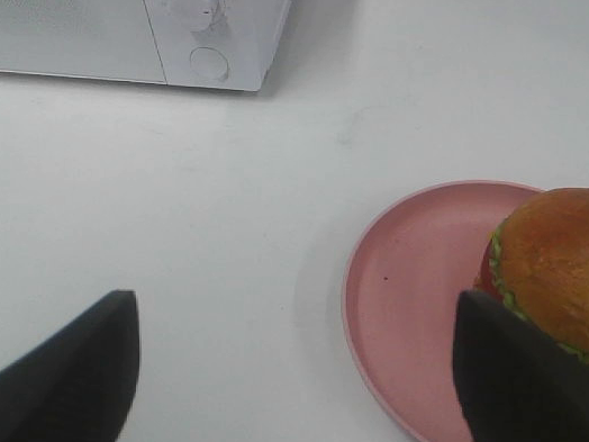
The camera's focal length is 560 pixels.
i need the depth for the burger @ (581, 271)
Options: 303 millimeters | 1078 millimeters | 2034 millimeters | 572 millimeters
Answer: 303 millimeters
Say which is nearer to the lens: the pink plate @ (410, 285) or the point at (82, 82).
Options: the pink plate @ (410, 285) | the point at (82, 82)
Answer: the pink plate @ (410, 285)
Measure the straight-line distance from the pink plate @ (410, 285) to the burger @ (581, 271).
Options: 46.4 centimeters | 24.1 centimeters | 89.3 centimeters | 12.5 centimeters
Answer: 12.5 centimeters
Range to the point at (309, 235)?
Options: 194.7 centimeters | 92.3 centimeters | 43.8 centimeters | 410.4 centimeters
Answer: 43.8 centimeters
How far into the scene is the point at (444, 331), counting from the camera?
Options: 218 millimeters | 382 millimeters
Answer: 382 millimeters
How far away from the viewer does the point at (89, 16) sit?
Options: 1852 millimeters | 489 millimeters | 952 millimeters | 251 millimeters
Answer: 489 millimeters
